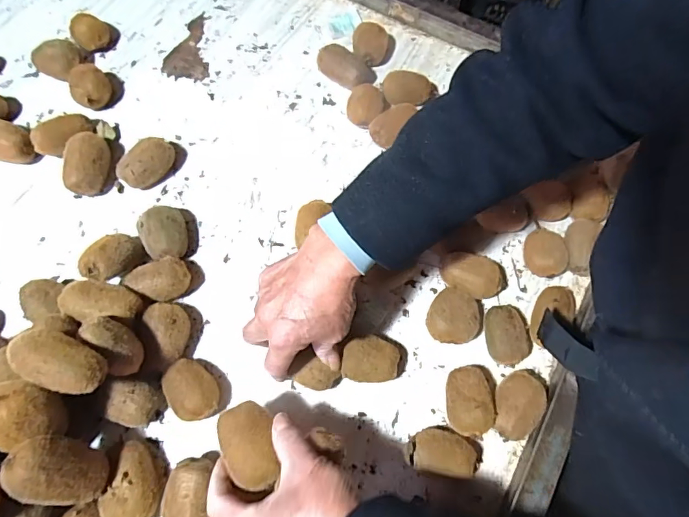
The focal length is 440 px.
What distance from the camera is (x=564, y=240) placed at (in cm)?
50.0

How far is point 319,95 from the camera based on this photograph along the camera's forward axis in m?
0.620

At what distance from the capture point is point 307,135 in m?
0.597

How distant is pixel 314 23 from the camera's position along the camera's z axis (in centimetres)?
66.9

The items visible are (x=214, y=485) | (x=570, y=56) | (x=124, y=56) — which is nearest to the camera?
(x=570, y=56)

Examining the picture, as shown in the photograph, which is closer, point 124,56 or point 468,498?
point 468,498

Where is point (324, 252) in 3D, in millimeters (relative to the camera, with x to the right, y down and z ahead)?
(-16, -5, 367)

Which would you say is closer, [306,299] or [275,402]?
[306,299]

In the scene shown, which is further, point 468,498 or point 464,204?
point 468,498

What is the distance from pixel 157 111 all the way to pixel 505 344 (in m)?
0.538

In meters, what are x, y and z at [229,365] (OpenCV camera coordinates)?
(-0.123, 0.116, 0.486)

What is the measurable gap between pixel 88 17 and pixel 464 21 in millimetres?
531

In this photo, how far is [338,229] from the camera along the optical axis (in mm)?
362

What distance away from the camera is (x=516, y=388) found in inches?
17.16

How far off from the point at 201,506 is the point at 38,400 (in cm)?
16.5

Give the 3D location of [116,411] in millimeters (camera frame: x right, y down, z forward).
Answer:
(-221, 149, 441)

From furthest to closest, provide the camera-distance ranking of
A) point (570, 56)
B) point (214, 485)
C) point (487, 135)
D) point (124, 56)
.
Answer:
1. point (124, 56)
2. point (214, 485)
3. point (487, 135)
4. point (570, 56)

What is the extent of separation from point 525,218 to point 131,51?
603 mm

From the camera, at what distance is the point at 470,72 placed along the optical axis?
34.4 cm

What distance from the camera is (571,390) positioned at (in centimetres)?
43.1

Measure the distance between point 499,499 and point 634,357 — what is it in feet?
0.902

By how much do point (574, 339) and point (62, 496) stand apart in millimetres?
459

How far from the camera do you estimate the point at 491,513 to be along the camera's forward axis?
1.347ft
